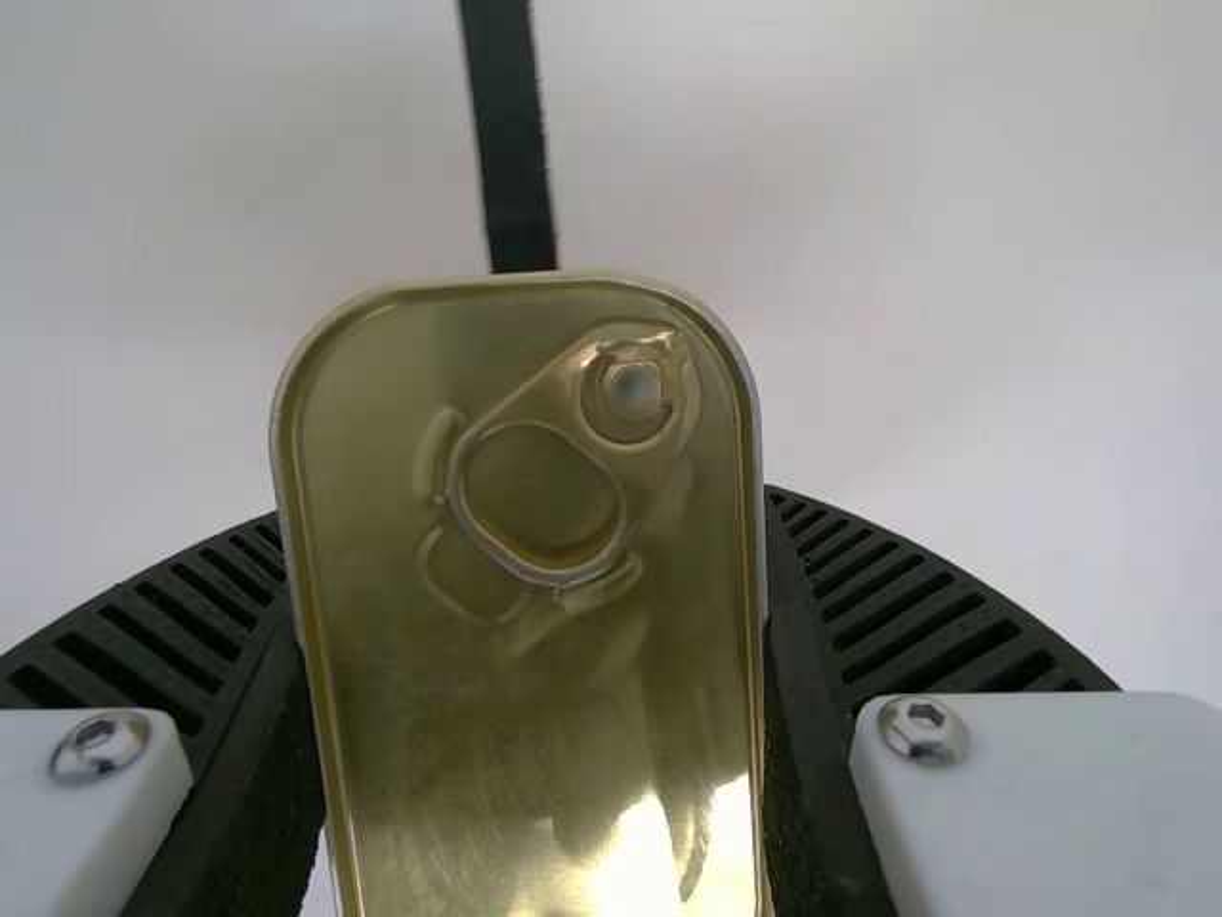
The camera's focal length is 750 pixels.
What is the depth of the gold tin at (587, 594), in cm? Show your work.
Real size ≈ 5.3 cm
Edges: (295, 596), (761, 593)
Size in pixels = sqrt((761 - 295)^2 + (596 - 593)^2) = 466 px
Depth = focal length * real size / size in pixels = 750 * 5.3 / 466 = 8.5 cm
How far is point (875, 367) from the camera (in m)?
0.212
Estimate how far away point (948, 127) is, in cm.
21.1
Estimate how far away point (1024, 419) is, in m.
0.215
